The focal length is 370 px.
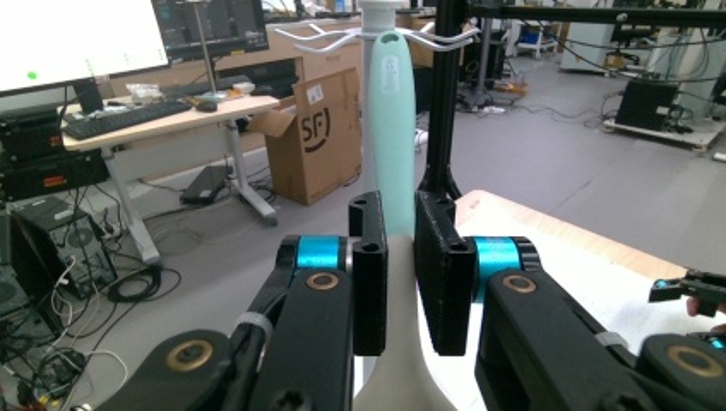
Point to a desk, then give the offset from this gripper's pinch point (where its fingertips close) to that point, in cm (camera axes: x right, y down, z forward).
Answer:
[163,120], offset (-78.3, -33.7, 131.8)

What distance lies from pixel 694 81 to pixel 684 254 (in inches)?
67.96

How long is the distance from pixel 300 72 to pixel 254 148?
0.665m

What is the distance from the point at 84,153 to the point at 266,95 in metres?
1.424

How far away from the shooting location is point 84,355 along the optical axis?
4.136 ft

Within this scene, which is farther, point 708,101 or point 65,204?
point 708,101

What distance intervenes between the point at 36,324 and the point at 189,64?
1303mm

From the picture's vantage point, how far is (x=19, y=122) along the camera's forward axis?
2.066m

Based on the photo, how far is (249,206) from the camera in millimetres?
2105

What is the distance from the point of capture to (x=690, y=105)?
2.758 meters

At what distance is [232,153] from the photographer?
6.719 ft

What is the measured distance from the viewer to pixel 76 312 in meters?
1.426

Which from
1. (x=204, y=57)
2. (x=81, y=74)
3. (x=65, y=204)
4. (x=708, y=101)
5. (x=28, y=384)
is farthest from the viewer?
(x=708, y=101)

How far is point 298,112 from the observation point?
182.4 centimetres

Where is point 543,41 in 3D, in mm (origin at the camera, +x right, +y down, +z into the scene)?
(2690, -2447, 5511)

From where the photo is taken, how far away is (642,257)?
700 millimetres

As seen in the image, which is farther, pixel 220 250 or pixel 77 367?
pixel 220 250

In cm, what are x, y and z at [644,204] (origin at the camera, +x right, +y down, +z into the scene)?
(155.1, -0.7, 203.4)

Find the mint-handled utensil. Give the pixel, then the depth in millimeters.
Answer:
[394,129], 121 millimeters
